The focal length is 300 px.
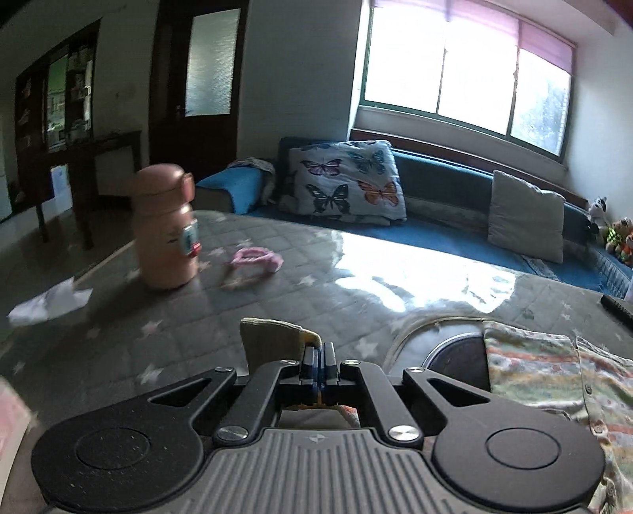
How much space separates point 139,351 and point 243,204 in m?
1.20

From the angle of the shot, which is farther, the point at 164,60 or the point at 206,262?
the point at 164,60

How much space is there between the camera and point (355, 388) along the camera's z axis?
108 mm

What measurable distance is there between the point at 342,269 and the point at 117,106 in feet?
9.15

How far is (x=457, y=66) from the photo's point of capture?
188.4 centimetres

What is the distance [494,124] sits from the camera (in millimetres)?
2062

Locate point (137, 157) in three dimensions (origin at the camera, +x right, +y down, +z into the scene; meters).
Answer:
(-1.596, -1.070, 2.082)

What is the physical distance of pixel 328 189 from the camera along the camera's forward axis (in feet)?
4.87

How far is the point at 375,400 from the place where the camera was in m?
0.08

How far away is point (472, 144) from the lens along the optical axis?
2.10 m

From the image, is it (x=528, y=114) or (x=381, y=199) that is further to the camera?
(x=528, y=114)

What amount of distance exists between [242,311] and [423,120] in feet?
8.01

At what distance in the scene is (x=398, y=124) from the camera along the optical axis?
7.098ft

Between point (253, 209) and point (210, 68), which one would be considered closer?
point (253, 209)

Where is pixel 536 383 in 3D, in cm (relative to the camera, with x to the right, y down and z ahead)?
(26.2, 12.6, 26.4)

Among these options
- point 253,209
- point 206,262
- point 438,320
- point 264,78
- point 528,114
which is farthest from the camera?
point 528,114

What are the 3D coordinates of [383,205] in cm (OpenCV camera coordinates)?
(35.0, -39.0, 152.1)

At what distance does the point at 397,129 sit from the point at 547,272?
5.357ft

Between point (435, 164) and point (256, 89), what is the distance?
1.30 metres

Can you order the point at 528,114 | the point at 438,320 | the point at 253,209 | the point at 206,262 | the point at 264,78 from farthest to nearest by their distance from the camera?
the point at 528,114 → the point at 264,78 → the point at 253,209 → the point at 206,262 → the point at 438,320

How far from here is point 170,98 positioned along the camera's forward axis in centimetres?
199.3

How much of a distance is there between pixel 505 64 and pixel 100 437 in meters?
3.13

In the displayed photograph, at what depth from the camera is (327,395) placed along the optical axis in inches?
4.50
